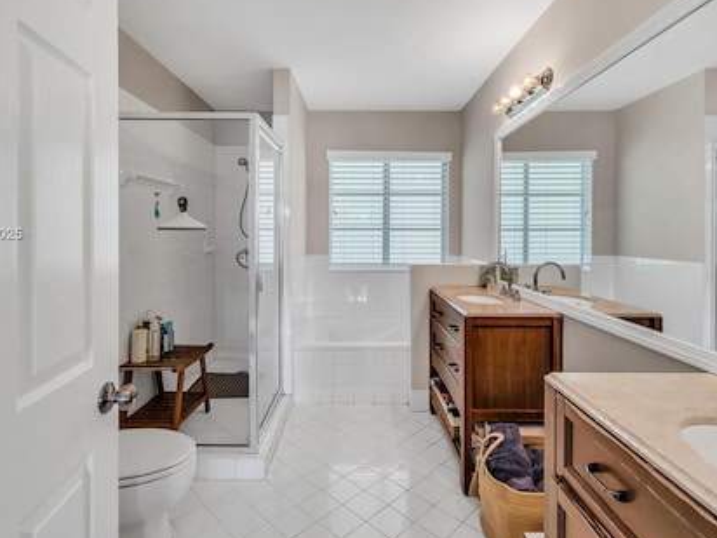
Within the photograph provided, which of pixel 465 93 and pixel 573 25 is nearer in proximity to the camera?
pixel 573 25

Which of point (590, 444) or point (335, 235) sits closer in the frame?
point (590, 444)

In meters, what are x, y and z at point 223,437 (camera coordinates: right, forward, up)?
(-0.77, 2.47, -0.94)

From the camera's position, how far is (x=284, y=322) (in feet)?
10.4

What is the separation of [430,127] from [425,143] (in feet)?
0.52

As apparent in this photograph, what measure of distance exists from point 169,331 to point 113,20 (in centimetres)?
199

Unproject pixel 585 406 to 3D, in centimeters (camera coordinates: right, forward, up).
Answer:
(53, 103, -32)

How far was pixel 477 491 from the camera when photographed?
217 centimetres

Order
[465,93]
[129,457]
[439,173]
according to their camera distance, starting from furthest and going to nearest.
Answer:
[439,173]
[465,93]
[129,457]

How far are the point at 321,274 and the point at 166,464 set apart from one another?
2.54 metres

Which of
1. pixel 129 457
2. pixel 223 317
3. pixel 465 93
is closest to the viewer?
pixel 129 457

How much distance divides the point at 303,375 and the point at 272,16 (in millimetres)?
2397

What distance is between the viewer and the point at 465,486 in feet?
7.09

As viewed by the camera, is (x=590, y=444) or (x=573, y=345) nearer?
(x=590, y=444)

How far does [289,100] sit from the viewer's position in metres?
3.04

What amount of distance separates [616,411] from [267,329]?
85.1 inches

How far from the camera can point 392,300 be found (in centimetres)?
409

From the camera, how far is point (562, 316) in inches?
82.4

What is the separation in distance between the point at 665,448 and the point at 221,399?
2486 millimetres

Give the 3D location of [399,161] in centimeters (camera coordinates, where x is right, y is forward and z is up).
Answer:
(39, 401, 107)

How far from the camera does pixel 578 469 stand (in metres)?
1.09

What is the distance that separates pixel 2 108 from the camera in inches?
24.2

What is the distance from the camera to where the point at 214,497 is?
2169 millimetres
